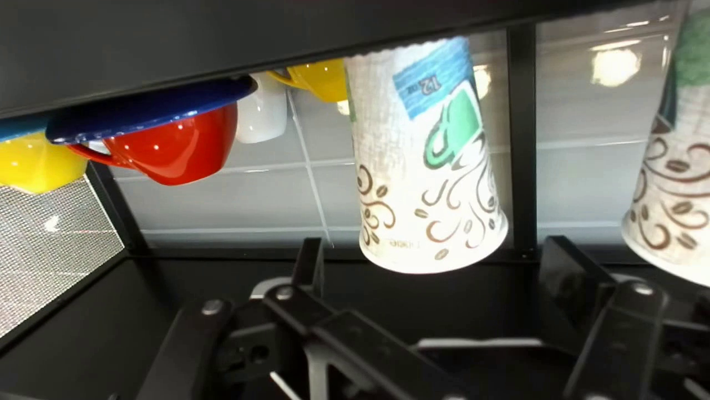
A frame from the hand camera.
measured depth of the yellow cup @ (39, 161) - 32.4 cm.
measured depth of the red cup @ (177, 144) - 25.1 cm.
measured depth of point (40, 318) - 55.8 cm.
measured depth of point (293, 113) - 52.8 cm.
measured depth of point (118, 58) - 15.6 cm.
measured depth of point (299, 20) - 13.0 cm.
